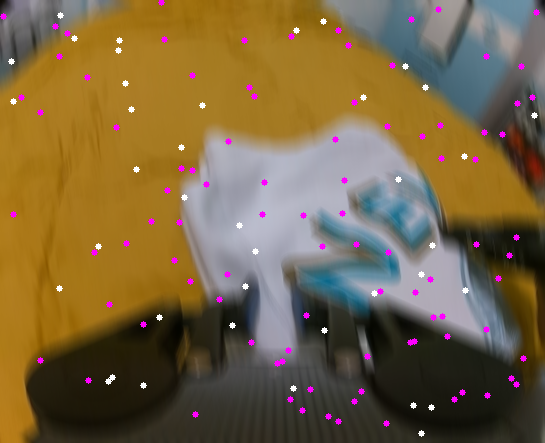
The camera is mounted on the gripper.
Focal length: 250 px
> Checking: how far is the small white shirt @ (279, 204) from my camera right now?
Roughly 19.7 cm
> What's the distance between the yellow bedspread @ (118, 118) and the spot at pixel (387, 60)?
Roughly 100.4 cm
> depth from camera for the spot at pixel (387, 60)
Roughly 79.4 cm
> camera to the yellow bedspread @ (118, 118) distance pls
Roughly 30.1 cm
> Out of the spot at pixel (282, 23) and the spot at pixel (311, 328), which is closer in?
The spot at pixel (311, 328)
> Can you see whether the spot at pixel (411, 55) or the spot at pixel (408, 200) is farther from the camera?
The spot at pixel (411, 55)
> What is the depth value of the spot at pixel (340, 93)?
Roughly 43.9 cm
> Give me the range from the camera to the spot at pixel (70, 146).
Roughly 25.7 cm
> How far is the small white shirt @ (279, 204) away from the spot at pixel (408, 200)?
Roughly 14.0 cm
